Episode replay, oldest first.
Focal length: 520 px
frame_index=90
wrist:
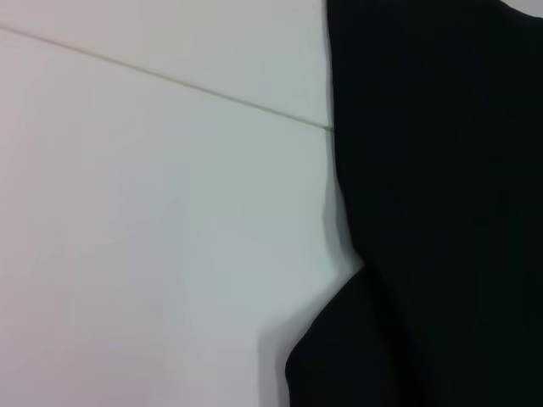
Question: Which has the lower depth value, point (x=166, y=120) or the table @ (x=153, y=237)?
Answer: table @ (x=153, y=237)

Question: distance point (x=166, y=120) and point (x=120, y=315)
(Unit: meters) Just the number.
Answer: 0.123

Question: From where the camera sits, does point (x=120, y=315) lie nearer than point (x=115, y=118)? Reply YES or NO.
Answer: YES

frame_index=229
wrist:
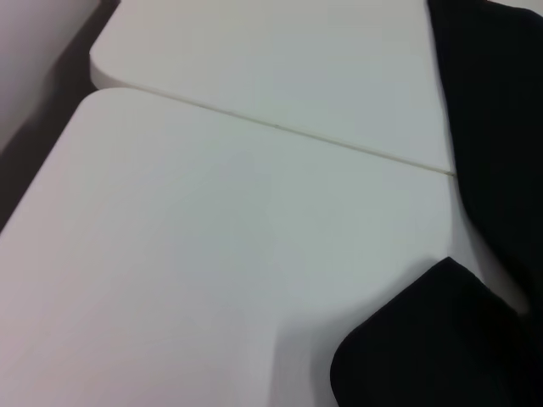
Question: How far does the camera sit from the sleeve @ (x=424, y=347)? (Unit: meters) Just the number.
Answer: 0.254

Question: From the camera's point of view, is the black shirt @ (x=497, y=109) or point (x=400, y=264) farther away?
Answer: black shirt @ (x=497, y=109)

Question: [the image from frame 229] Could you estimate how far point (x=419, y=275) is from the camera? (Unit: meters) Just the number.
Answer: 0.291

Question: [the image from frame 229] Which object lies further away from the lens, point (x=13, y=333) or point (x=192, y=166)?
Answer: point (x=192, y=166)

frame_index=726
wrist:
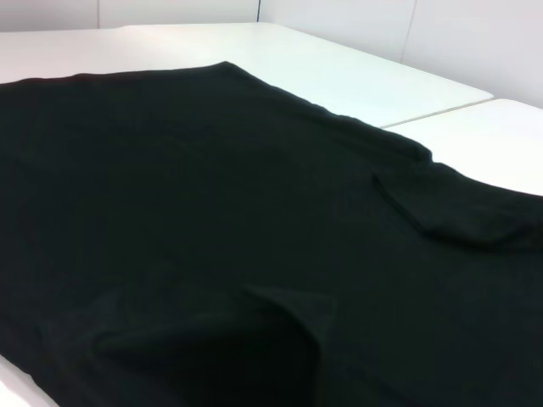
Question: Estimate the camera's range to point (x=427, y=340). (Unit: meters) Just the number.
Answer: 0.318

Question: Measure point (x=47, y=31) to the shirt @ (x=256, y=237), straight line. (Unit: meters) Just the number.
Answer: 0.664

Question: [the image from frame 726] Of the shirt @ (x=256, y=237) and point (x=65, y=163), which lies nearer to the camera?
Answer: shirt @ (x=256, y=237)

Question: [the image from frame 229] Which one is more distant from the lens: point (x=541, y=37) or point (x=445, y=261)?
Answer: point (x=541, y=37)

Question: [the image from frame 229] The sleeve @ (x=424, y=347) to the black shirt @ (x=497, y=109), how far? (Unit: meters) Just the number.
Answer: 0.244

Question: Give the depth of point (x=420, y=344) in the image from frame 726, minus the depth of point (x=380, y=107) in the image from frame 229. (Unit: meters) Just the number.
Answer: -0.075

